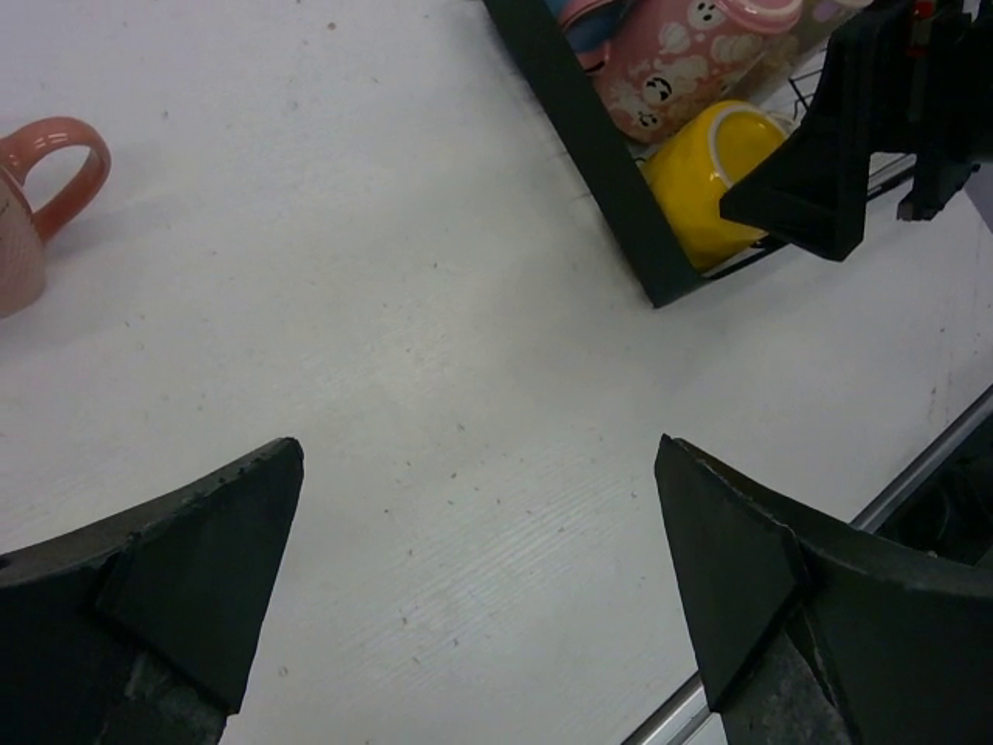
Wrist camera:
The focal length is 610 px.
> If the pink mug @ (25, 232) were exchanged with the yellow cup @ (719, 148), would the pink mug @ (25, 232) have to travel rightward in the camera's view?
yes
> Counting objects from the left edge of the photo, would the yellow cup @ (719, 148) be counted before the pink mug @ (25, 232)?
no
